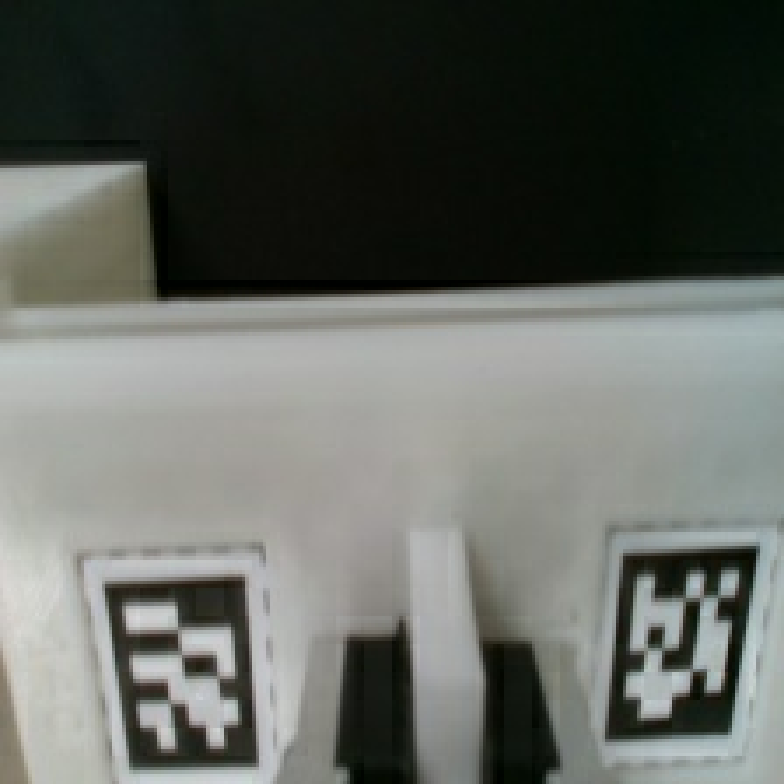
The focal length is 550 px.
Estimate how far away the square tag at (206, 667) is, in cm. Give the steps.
Actual size: about 2.4 cm
Edge pixels: (100, 672), (271, 665)
Apparent size = sqrt((271 - 100)^2 + (672 - 665)^2) = 171 px
Depth = focal length * actual size / apparent size = 550 * 2.4 / 171 = 7.7 cm
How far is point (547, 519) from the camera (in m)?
0.074
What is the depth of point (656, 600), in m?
0.077
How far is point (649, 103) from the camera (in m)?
0.118
